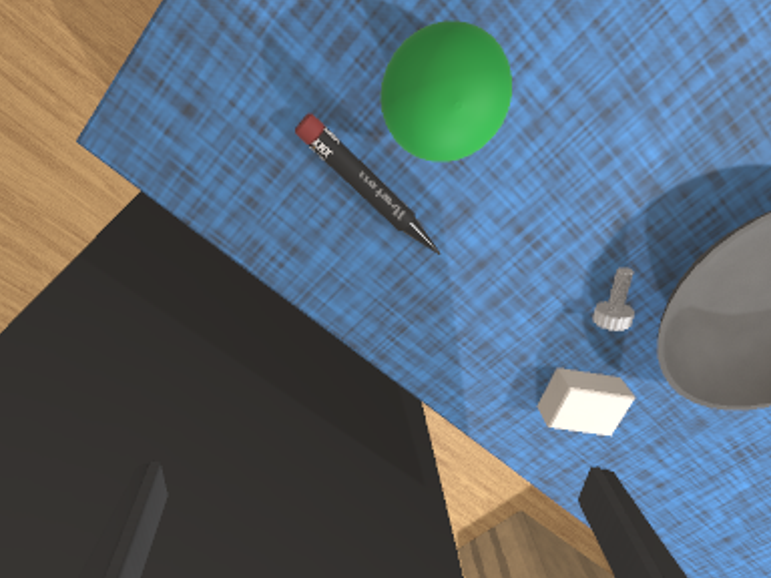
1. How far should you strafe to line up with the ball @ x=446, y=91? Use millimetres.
right by 32 millimetres
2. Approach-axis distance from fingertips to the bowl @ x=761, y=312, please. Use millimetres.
176 millimetres
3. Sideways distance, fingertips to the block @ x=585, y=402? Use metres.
right by 0.138 metres
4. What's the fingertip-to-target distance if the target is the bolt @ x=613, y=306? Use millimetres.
225 millimetres
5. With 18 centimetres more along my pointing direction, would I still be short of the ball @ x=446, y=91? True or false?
false
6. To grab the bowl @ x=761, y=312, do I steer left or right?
right
